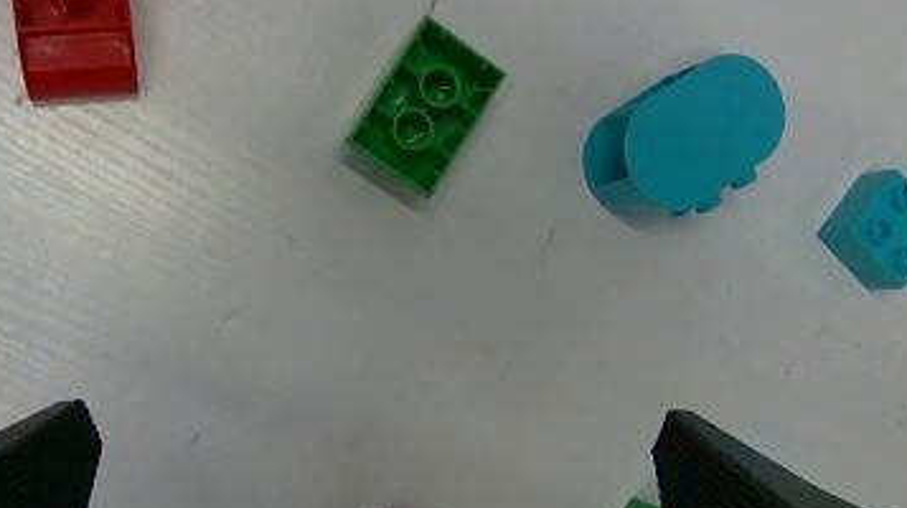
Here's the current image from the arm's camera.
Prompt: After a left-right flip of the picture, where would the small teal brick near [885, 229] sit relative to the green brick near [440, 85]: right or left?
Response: Left.

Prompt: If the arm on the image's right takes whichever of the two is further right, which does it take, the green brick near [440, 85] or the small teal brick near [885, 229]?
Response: The small teal brick.

